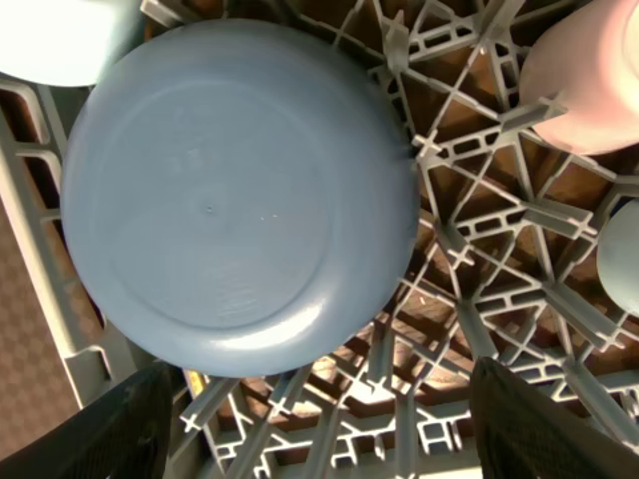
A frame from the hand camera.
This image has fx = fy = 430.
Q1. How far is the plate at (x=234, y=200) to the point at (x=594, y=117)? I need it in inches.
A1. The distance is about 6.2 in.

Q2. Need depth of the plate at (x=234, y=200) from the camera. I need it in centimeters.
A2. Around 19.8 cm.

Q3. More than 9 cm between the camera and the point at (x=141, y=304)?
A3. yep

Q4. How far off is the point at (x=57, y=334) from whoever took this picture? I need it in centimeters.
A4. The point at (x=57, y=334) sits about 23.4 cm away.

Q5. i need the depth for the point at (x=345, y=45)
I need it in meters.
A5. I'd estimate 0.265 m.

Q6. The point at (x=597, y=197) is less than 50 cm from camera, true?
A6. yep

